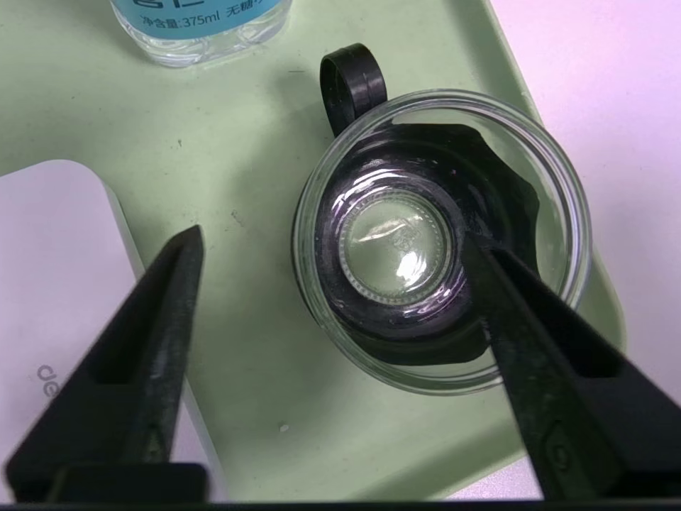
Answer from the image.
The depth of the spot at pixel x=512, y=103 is 172mm.
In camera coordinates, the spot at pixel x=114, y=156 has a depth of 148mm.
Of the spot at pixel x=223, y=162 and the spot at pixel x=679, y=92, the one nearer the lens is the spot at pixel x=223, y=162.
